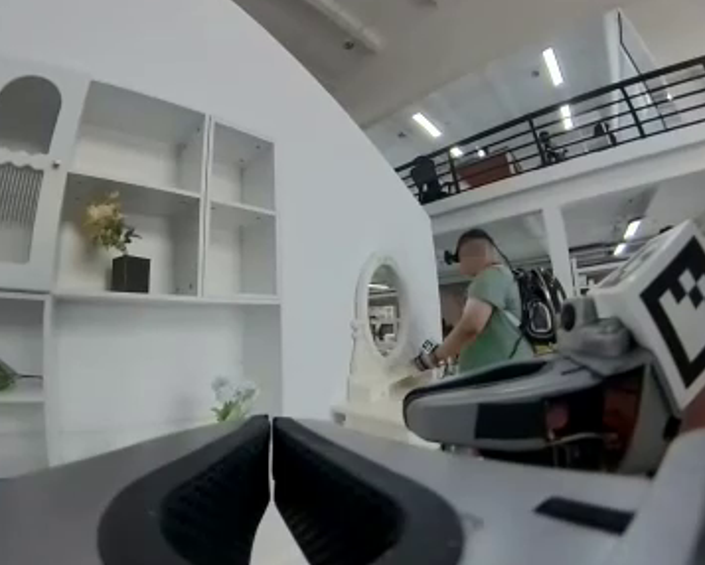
Comparing pixel x=455, y=113 with pixel x=166, y=261, the object at greater depth is pixel x=455, y=113.
Comparing pixel x=251, y=172 with pixel x=378, y=64, the object at greater depth is pixel x=378, y=64.
Comparing pixel x=451, y=423 with pixel x=273, y=279, the object at greater depth is pixel x=273, y=279.
The range from the camera to pixel x=95, y=447 is 0.639 meters.
The straight-line distance between pixel x=251, y=172 and pixel x=166, y=261 is 0.514 meters.
